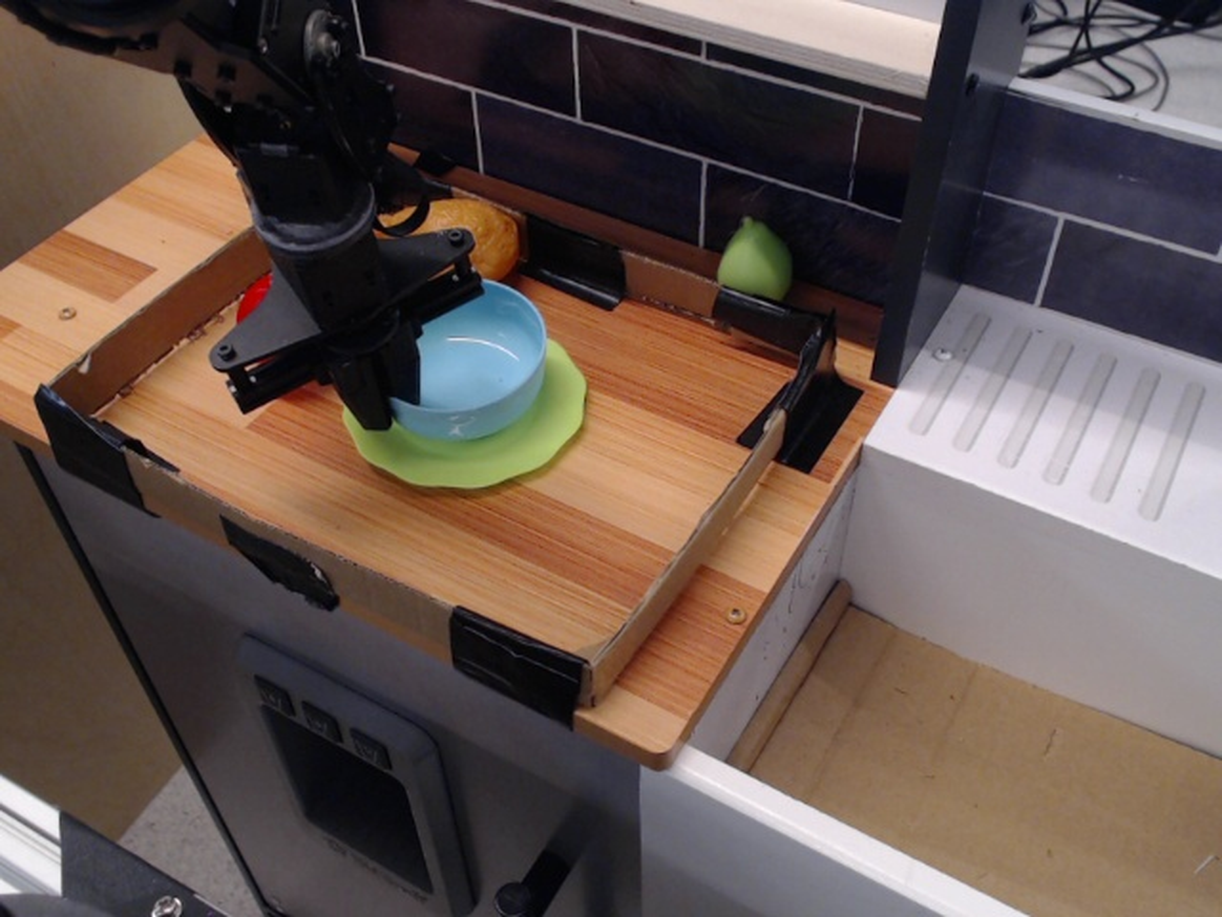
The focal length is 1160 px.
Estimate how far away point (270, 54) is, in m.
0.295
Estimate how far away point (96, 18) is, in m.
0.245
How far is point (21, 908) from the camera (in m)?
0.253
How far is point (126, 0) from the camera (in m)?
0.243
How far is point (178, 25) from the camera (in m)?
0.265
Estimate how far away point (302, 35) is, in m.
0.310
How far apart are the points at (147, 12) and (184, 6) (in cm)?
2.1
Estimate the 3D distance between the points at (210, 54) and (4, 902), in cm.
19.9
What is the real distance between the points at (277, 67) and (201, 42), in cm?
2.7
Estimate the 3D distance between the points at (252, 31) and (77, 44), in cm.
4.3
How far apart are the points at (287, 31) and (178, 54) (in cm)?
3.1
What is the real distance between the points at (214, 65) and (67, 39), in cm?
3.5
